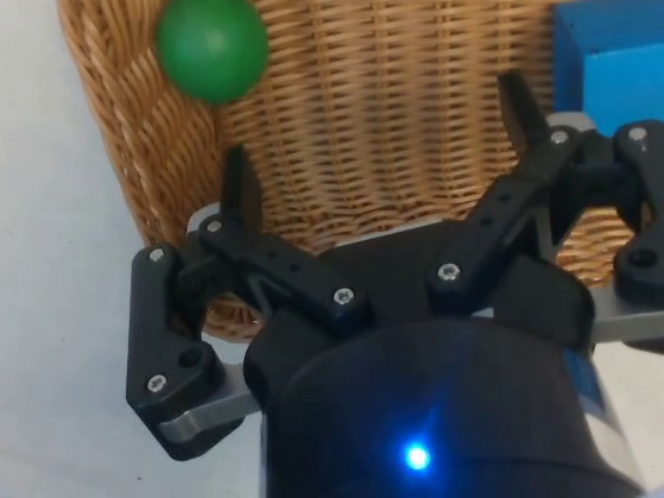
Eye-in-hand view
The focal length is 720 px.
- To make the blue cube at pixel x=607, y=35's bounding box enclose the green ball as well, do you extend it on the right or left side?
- left
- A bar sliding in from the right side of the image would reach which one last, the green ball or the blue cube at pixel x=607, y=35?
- the green ball
